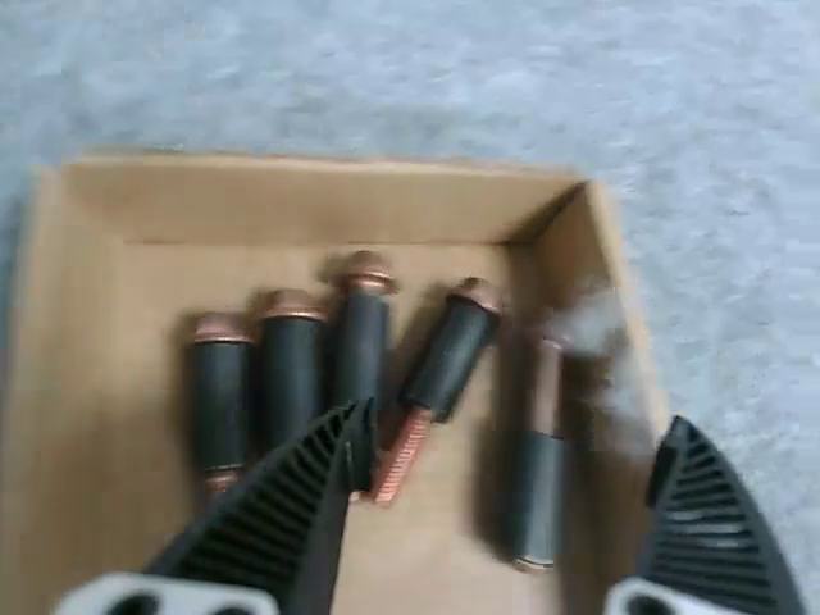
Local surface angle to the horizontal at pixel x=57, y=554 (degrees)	82
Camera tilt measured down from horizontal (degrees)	67
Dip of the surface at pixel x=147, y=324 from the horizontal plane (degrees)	4
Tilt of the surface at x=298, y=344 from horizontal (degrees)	5
